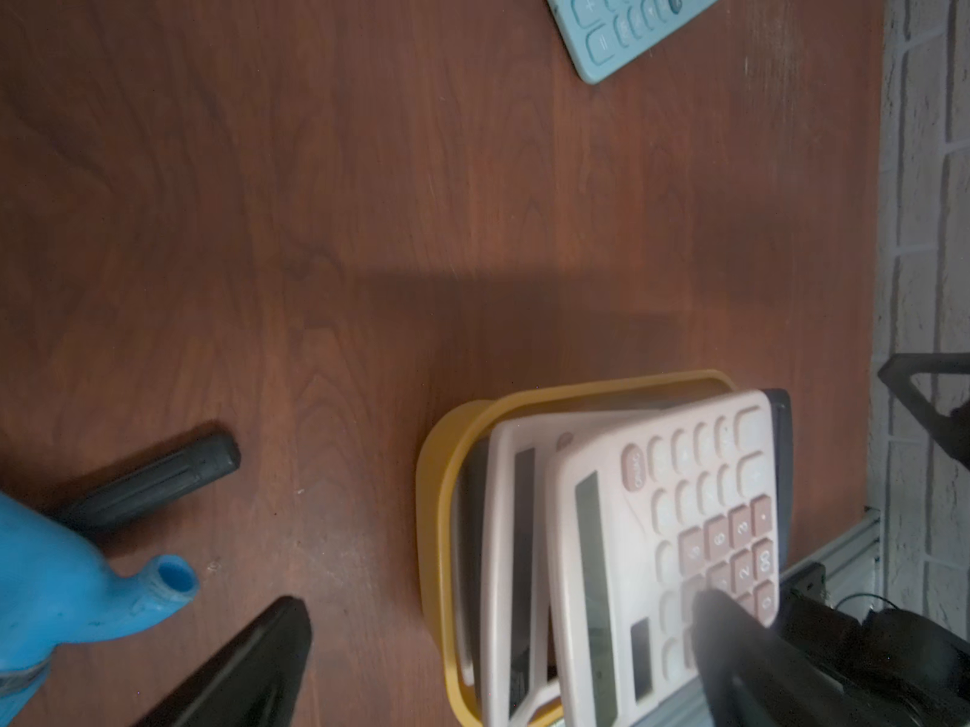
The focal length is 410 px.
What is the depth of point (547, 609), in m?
0.171
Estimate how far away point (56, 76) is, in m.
0.153
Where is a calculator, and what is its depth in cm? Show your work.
Pixel: (660, 506)
Edges: (654, 414), (677, 689)
Span in the image = √((677 - 654)² + (689 - 414)²) = 276 px
Actual span ≈ 10.7 cm
Depth = focal length × actual span / span in the image = 410 × 10.7 / 276 = 15.9 cm
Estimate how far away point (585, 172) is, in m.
0.291
